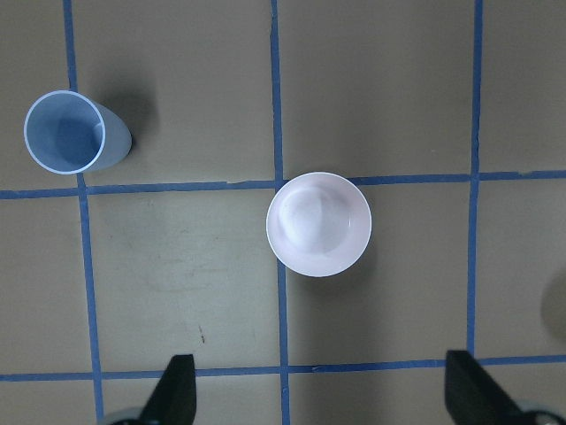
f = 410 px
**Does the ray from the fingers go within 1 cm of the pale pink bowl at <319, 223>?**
no

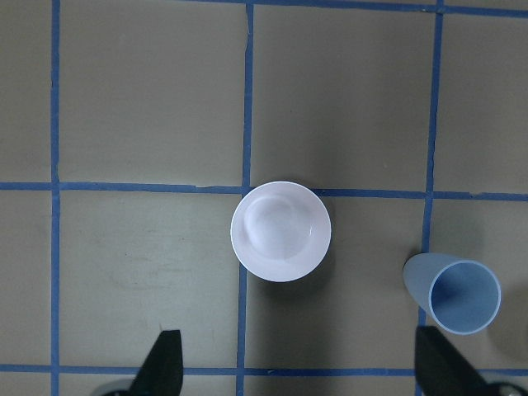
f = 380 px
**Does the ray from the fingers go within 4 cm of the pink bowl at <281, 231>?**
yes

